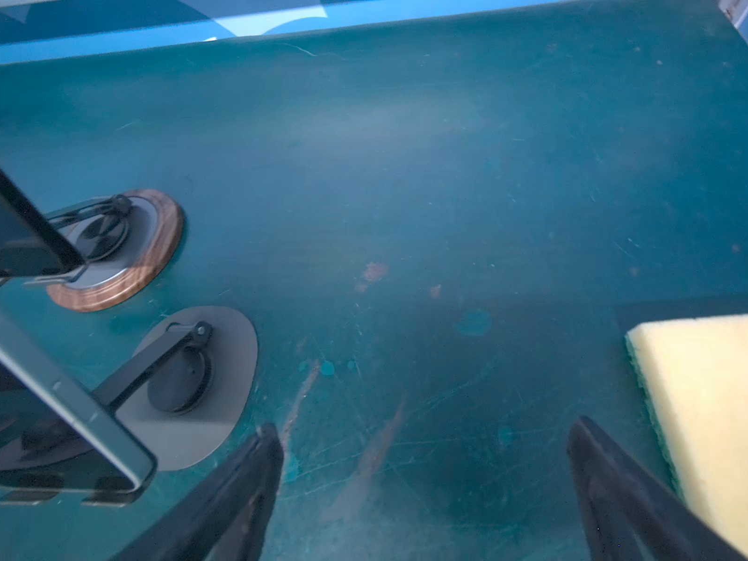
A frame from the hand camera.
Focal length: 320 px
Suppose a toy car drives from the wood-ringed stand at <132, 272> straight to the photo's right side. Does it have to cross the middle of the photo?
Yes
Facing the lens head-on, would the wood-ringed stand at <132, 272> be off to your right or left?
Right
